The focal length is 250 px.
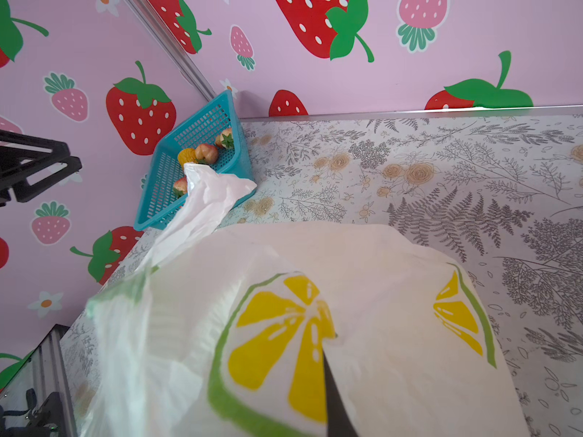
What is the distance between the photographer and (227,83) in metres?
0.731

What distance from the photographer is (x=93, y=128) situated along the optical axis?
63.5 cm

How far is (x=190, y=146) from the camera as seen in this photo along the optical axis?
0.742 metres

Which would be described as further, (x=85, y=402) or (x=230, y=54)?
(x=230, y=54)

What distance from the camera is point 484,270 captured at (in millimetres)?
256

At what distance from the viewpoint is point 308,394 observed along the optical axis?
6.6 cm

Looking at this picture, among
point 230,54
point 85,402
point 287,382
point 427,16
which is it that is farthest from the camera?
point 230,54

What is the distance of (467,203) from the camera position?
0.990 feet

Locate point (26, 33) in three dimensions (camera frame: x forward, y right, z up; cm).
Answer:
(53.0, -55.3, 36.3)

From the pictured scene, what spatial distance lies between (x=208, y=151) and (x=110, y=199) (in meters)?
0.295

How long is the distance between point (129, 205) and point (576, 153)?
36.14 inches

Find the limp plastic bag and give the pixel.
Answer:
[336,264]

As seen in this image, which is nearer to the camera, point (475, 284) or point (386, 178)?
point (475, 284)

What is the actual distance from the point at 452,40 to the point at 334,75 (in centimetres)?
21.7

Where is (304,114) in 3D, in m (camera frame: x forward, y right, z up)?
(0.640, 0.037, 0.259)

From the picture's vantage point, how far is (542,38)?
11.10 inches

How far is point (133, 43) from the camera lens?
65.5 cm

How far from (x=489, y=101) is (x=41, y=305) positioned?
104.1cm
